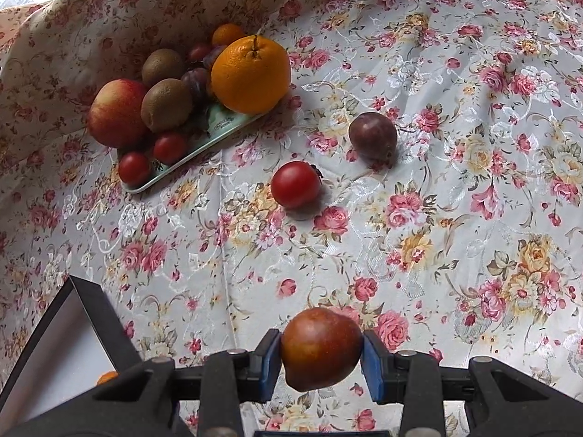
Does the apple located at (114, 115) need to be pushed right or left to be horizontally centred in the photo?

right

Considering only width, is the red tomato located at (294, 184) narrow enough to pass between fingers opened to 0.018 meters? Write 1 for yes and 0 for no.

0

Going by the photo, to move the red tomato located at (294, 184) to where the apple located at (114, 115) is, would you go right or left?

left

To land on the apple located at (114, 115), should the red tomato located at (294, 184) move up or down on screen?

up

